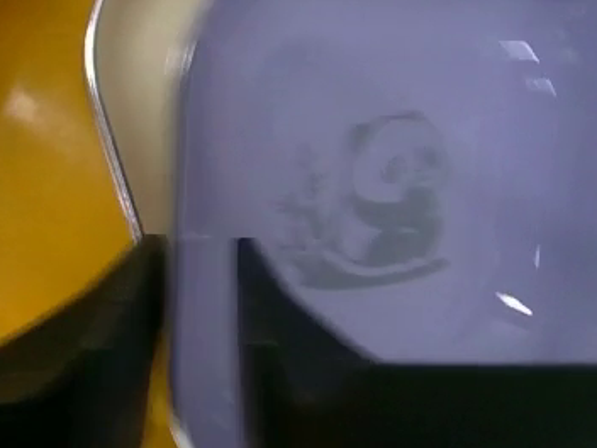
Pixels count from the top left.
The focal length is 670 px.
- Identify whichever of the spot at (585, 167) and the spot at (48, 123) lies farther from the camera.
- The spot at (48, 123).
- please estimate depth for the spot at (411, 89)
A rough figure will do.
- ~7 inches.
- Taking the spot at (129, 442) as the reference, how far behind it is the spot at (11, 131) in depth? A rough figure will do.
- ~5 inches.
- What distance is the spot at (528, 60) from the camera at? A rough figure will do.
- ~7 inches.
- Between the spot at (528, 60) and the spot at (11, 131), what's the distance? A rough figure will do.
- ~7 inches.
